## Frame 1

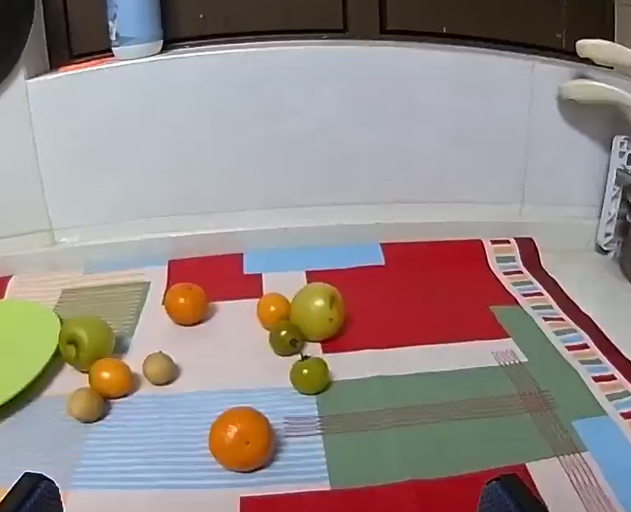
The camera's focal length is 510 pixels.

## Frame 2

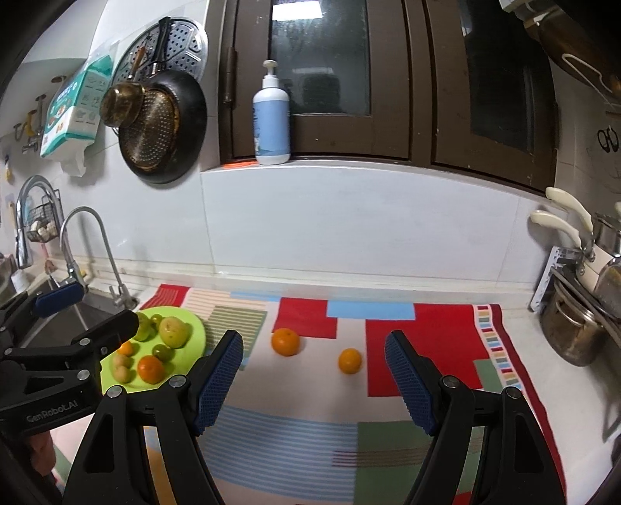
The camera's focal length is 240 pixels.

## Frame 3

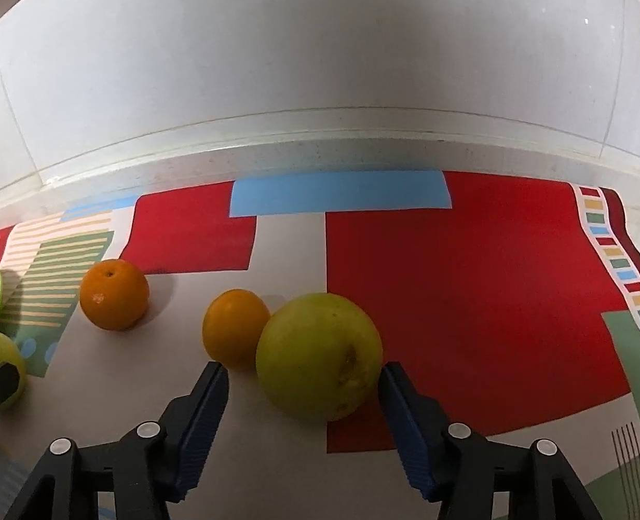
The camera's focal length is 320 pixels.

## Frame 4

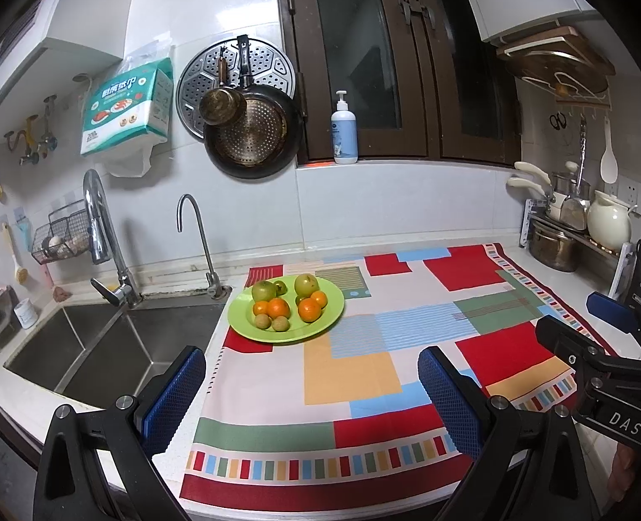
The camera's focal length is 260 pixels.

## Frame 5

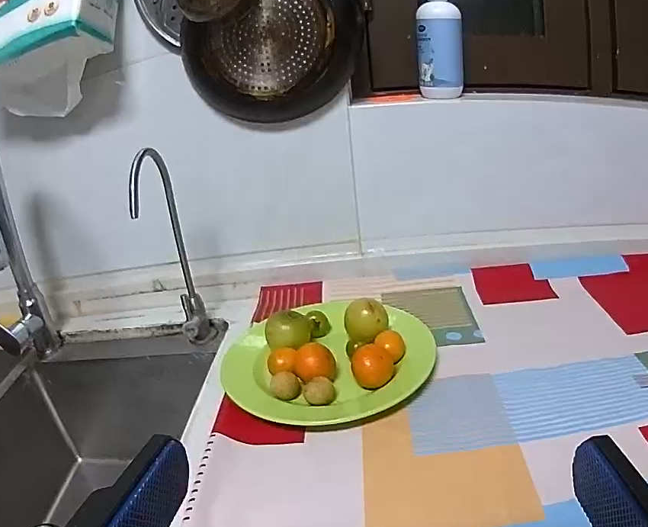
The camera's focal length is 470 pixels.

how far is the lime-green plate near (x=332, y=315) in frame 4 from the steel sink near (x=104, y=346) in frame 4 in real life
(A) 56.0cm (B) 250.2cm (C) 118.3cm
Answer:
(A)
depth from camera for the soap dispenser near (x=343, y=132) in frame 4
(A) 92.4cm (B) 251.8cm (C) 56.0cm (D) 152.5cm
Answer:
(C)
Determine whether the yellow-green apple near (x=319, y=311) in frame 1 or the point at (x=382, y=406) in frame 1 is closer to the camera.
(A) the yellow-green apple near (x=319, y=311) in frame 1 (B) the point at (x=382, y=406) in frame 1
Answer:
(B)
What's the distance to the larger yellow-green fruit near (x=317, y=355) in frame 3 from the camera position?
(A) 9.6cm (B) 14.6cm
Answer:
(A)
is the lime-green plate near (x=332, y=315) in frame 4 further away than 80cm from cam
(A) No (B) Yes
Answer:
(A)
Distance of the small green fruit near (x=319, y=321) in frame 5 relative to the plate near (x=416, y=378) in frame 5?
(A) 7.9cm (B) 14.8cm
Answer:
(B)
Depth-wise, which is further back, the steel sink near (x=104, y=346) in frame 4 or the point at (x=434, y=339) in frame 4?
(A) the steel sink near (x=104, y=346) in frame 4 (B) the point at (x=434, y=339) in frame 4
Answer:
(A)
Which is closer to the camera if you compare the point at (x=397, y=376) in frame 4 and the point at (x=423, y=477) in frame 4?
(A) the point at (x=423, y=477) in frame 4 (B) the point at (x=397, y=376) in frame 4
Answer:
(A)
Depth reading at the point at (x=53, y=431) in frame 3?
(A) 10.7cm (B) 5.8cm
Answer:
(A)
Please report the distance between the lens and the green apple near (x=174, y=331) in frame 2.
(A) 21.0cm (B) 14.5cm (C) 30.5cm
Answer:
(C)
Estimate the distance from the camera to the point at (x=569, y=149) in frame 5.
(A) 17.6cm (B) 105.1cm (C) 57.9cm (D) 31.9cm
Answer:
(C)
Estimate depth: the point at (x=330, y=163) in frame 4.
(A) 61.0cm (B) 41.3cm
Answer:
(A)
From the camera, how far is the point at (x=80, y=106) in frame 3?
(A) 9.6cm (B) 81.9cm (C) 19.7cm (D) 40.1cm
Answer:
(C)
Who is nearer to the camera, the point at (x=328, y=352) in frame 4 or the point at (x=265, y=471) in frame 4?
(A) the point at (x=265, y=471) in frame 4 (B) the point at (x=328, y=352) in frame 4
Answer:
(A)
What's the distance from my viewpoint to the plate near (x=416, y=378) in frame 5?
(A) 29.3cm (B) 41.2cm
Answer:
(B)
